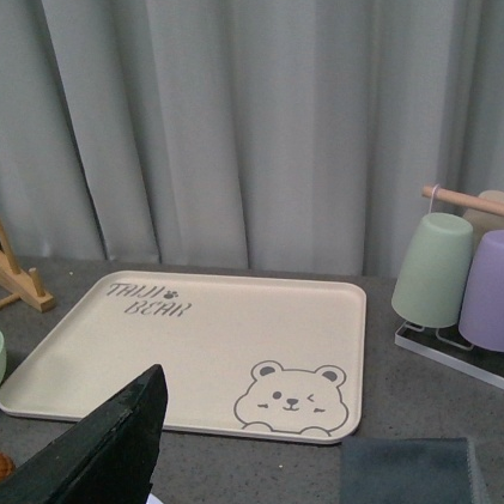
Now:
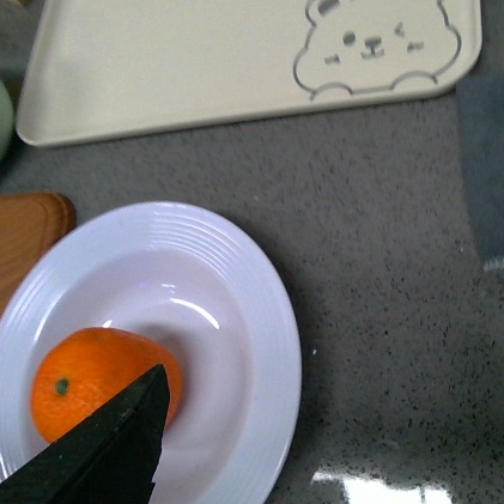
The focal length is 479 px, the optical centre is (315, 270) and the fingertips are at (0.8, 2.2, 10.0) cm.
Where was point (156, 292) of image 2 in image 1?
out of view
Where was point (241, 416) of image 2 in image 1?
out of view
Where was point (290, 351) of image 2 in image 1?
out of view
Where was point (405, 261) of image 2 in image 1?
out of view
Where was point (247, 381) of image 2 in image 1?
out of view
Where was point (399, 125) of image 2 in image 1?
[301, 459]
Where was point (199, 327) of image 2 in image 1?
out of view
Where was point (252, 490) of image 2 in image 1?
out of view
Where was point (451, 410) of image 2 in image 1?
out of view
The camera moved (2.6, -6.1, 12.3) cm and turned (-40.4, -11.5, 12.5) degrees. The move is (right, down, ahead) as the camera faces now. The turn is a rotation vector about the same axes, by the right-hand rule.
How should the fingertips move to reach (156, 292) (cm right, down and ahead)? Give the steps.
In image 1: out of view, so can't triangulate
Depth by eye: about 31.0 cm
Right of the camera = (x - centre x) * depth / focal length = (156 - 315) * 31.0 / 479 = -10.3 cm
Down from the camera = (y - centre y) * depth / focal length = (292 - 270) * 31.0 / 479 = 1.4 cm
From the fingertips = (right, down, depth) - fingertips = (-10.3, 1.4, 31.0) - (0.8, 2.2, 10.0) = (-11.1, -0.8, 21.0) cm
Would closing now pinch that exact spot? no
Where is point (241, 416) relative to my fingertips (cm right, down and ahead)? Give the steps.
In image 1: out of view, so can't triangulate
Depth by eye: about 25.4 cm
Right of the camera = (x - centre x) * depth / focal length = (241 - 315) * 25.4 / 479 = -3.9 cm
Down from the camera = (y - centre y) * depth / focal length = (416 - 270) * 25.4 / 479 = 7.7 cm
From the fingertips = (right, down, depth) - fingertips = (-3.9, 7.7, 25.4) - (0.8, 2.2, 10.0) = (-4.7, 5.5, 15.4) cm
Would closing now pinch that exact spot? no
